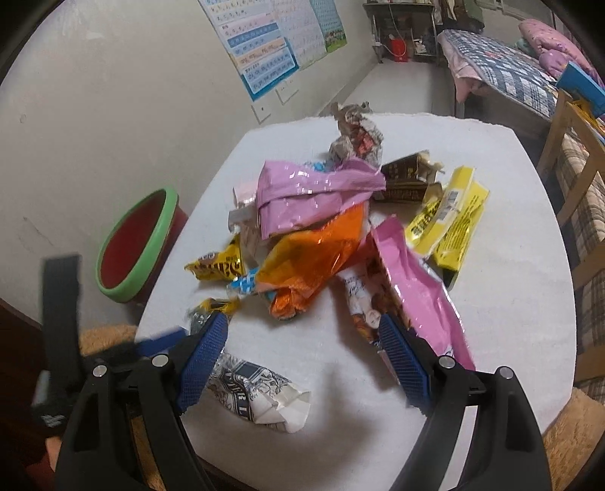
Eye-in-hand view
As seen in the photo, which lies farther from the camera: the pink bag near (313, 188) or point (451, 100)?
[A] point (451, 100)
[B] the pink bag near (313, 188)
[A] point (451, 100)
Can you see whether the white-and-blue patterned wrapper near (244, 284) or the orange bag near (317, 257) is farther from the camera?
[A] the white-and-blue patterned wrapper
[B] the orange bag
[A] the white-and-blue patterned wrapper
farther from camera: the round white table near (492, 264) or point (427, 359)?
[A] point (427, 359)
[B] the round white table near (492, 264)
[B] the round white table near (492, 264)
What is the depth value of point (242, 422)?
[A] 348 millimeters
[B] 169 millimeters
[B] 169 millimeters
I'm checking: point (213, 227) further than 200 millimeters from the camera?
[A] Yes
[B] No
[A] Yes
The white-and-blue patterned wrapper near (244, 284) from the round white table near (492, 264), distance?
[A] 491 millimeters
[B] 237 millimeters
[B] 237 millimeters
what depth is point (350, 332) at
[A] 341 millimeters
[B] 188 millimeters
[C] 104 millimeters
[B] 188 millimeters
